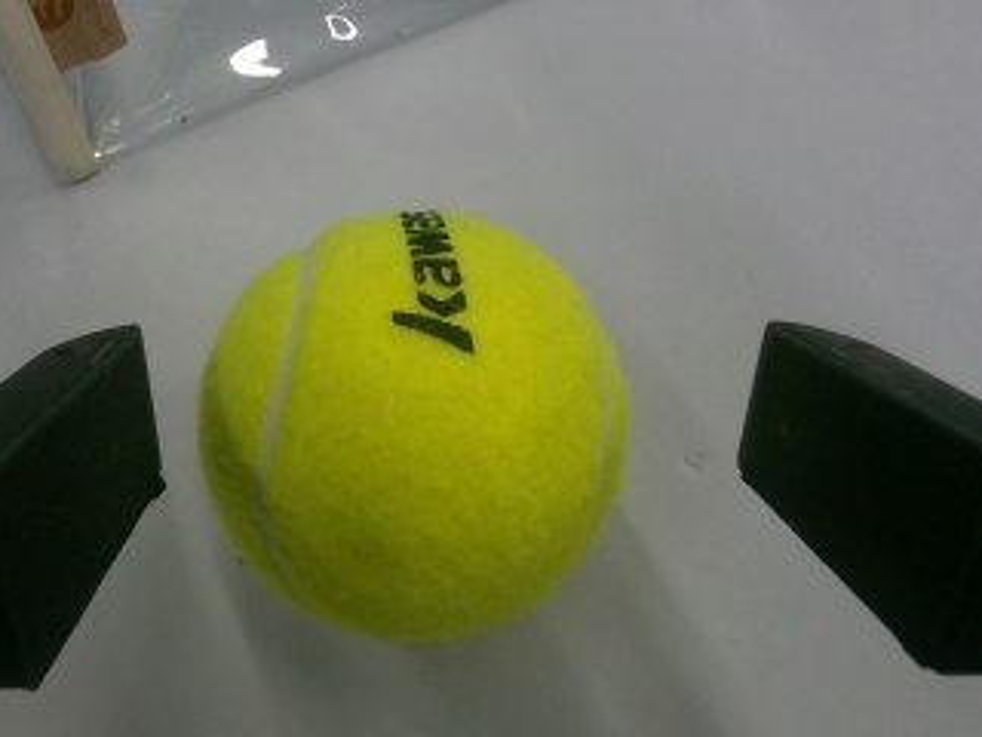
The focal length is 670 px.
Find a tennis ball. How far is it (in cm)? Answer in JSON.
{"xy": [415, 422], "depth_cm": 7.8}
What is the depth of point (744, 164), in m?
0.170
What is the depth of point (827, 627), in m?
0.127
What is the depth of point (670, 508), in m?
0.136
